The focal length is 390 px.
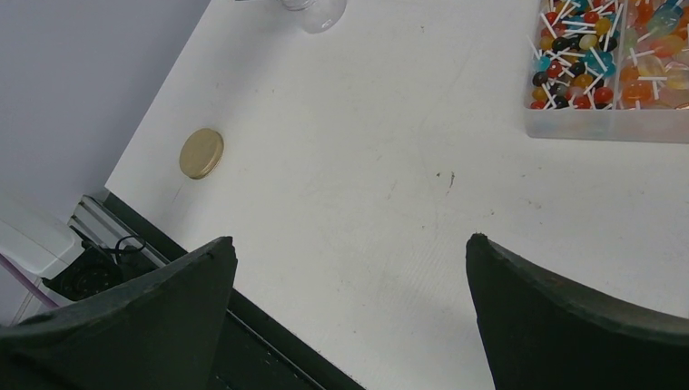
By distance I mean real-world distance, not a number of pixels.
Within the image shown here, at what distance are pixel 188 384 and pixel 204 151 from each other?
55.3cm

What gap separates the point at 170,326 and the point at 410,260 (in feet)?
1.094

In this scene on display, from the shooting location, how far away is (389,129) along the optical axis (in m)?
0.476

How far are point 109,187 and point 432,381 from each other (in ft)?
2.178

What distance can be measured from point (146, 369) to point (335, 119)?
0.458 m

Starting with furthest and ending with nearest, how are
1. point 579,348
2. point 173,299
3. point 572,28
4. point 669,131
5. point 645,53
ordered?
point 572,28 → point 645,53 → point 669,131 → point 173,299 → point 579,348

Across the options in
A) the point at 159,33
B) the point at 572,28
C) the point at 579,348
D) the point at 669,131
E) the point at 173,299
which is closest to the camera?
the point at 579,348

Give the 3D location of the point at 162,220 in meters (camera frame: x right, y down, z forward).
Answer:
(-0.289, 0.041, 0.626)

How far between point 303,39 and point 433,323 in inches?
17.92

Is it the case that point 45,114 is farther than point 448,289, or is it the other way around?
point 45,114

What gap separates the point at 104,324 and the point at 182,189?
0.595m

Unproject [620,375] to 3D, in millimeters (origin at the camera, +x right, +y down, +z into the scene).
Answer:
(45, 29, 62)

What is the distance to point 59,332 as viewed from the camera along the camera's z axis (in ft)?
0.204

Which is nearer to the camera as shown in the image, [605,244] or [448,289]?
[605,244]

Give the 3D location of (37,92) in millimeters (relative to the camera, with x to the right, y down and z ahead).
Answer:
(-518, -174, 667)

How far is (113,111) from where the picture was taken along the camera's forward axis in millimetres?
760

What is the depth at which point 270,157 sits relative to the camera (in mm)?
556

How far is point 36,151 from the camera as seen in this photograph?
0.695 m

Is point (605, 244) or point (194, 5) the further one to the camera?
point (194, 5)

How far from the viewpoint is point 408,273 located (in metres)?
0.405

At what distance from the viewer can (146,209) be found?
655 mm

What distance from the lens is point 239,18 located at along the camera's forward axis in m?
0.711

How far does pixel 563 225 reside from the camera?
1.153 ft
